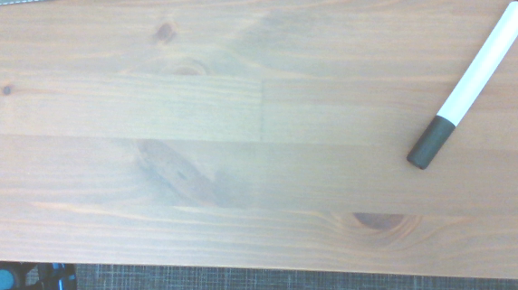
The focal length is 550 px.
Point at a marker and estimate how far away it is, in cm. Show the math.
Location: (496, 45)
Opposite edges: (462, 77), (481, 89)
Apparent size = sqrt((481 - 462)^2 + (89 - 77)^2) = 22 px
Real size: about 1.4 cm
Distance = focal length * real size / apparent size = 550 * 1.4 / 22 = 35.0 cm
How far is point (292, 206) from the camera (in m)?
0.37
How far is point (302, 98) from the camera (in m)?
0.37
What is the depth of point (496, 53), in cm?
35.4
